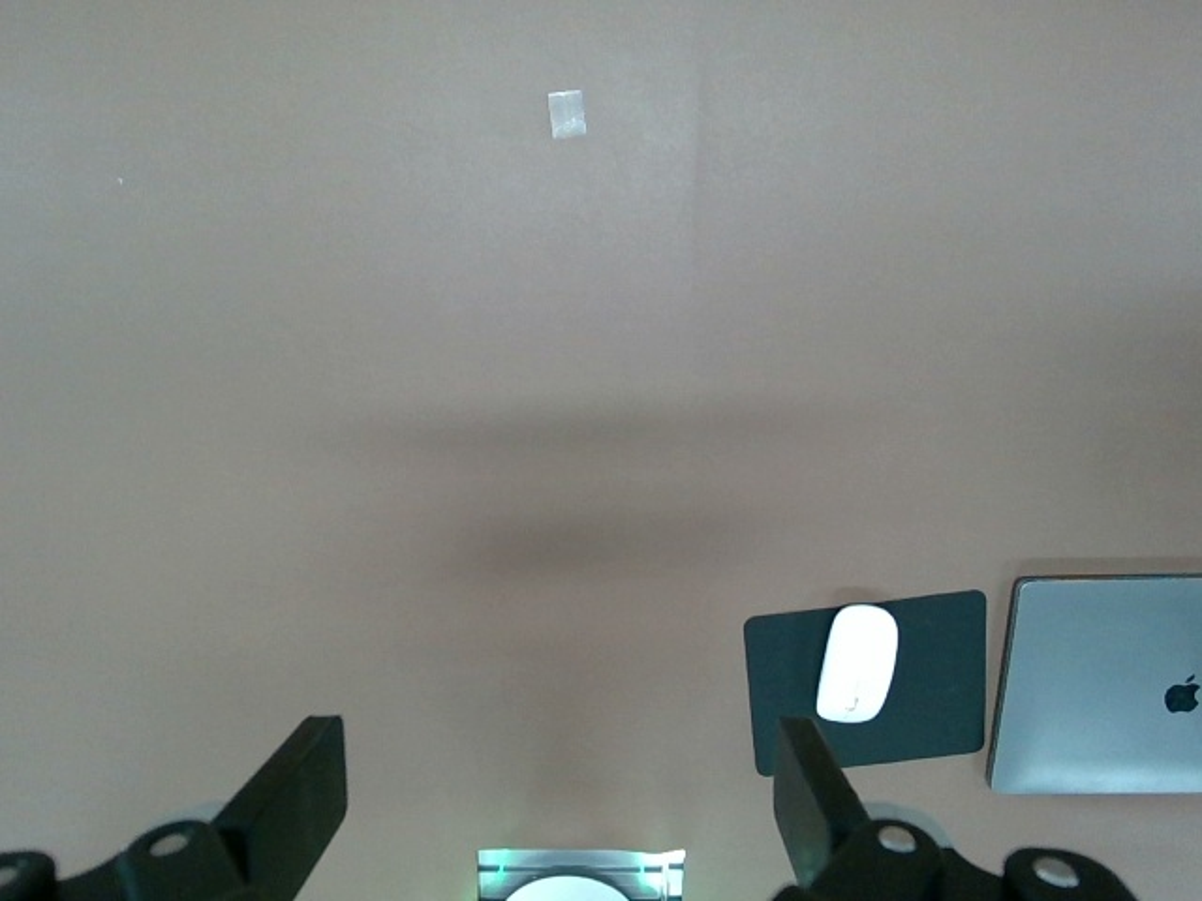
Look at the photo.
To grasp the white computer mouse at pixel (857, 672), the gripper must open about 5.8 cm.
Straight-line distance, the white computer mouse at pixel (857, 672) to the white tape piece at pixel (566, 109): 50.0 cm.
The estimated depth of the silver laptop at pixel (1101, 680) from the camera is 62.3 cm.
